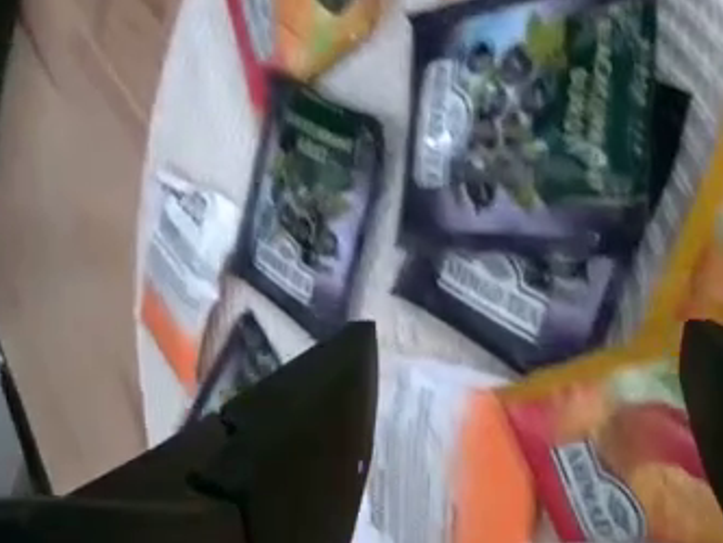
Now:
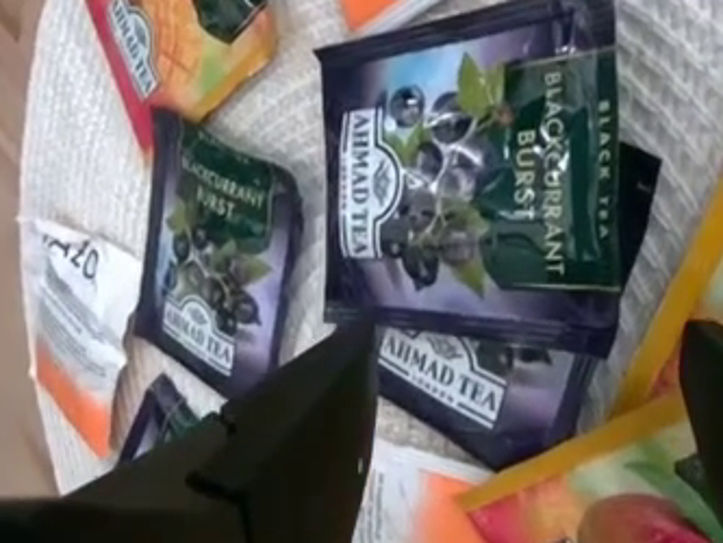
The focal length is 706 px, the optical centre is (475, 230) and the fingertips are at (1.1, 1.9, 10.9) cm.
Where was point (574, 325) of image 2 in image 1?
[610, 237]
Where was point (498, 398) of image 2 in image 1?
[539, 314]
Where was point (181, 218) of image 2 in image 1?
[280, 165]
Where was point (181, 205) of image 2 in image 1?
[282, 154]
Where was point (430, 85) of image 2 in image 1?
[502, 38]
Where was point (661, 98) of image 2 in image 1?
[698, 46]
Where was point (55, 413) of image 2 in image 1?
[150, 347]
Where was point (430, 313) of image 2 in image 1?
[487, 235]
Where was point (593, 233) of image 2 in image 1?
[630, 155]
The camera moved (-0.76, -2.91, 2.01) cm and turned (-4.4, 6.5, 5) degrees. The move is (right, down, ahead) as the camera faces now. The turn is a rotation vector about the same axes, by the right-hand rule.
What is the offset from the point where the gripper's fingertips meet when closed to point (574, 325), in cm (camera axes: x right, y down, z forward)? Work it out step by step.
In image 1: (610, 237)
Lens distortion: small
Corrected for the turn = (610, 237) rotated by (4.4, -6.5, -5) degrees = (526, 175)
Disparity in y = 175 - 325 = -150 px
Pixels from centre = 175 - 230 = -55 px
Depth = (focal length × move down - pixels from centre × move ahead) / disparity = (706 × (-2.91) - (-55) × 2.01) / (-150) = (-2054.46 - (-110.55)) / (-150) = -1943.91 / (-150) = 13.0 cm
Right of the camera = (x - centre x) × depth / focal length = (574 - 475) × 13.0 / 706 = 1.8 cm
Down from the camera = (y - centre y) × depth / focal length = (325 - 230) × 13.0 / 706 = 1.7 cm
Offset = (right, down, depth) - fingertips = (1.8, 1.7, 13.0) - (1.1, 1.9, 10.9) = (0.7, -0.2, 2.1) cm
Would closing now pinch that exact spot? no
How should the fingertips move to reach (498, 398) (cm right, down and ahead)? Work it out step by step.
In image 1: (539, 314)
Lens distortion: small
Corrected for the turn = (539, 314) rotated by (4.4, -6.5, -5) degrees = (463, 257)
Disparity in y = 257 - 398 = -141 px
Pixels from centre = 257 - 230 = 27 px
Depth = (focal length × move down - pixels from centre × move ahead) / disparity = (706 × (-2.91) - 27 × 2.01) / (-141) = (-2054.46 - 54.27) / (-141) = -2108.73 / (-141) = 15.0 cm
Right of the camera = (x - centre x) × depth / focal length = (498 - 475) × 15.0 / 706 = 0.5 cm
Down from the camera = (y - centre y) × depth / focal length = (398 - 230) × 15.0 / 706 = 3.6 cm
Offset = (right, down, depth) - fingertips = (0.5, 3.6, 15.0) - (1.1, 1.9, 10.9) = (-0.6, 1.7, 4.1) cm
Would closing now pinch that exact spot? no
